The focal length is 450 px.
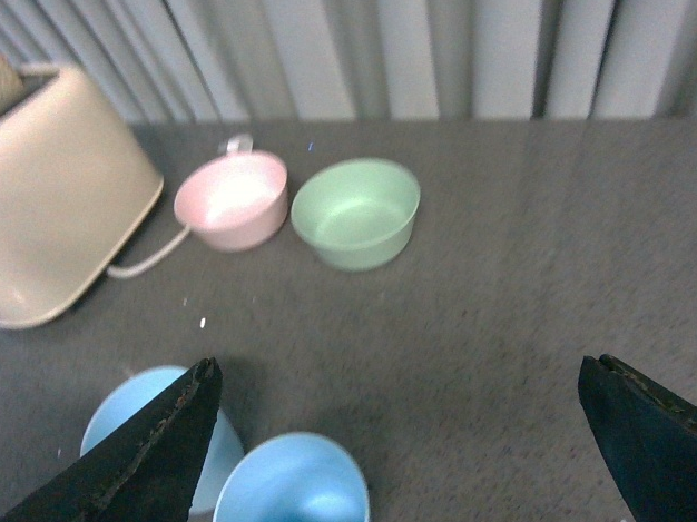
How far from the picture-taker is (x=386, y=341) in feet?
1.16

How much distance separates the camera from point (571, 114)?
0.51 m

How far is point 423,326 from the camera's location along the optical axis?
0.36 meters

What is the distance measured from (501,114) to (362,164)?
0.672ft

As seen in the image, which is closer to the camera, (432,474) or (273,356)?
(432,474)

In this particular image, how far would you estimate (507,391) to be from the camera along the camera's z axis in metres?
0.31

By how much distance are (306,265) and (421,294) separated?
0.11m

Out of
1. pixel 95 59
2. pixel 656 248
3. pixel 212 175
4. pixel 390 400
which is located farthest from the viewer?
pixel 95 59

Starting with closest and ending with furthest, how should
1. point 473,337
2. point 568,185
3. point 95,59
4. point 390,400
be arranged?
point 390,400 → point 473,337 → point 568,185 → point 95,59

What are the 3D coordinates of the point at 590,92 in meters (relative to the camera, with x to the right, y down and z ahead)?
(0.268, -0.186, 0.487)

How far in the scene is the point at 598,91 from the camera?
0.49m

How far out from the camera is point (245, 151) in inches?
21.58

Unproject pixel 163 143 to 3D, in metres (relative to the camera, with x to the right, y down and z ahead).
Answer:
(-0.259, -0.165, 0.622)

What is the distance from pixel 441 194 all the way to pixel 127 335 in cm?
33.3

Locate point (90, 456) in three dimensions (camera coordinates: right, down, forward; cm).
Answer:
(-4.0, 3.0, 6.7)

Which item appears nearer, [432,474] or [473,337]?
[432,474]

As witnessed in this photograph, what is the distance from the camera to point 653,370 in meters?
0.30

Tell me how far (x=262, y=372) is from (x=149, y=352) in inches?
4.34

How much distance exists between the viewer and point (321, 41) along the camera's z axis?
513 mm

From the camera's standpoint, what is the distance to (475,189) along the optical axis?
1.486 ft

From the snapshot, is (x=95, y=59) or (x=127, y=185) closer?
(x=127, y=185)

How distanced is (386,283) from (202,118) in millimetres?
421

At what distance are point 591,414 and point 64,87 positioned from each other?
46.8 centimetres
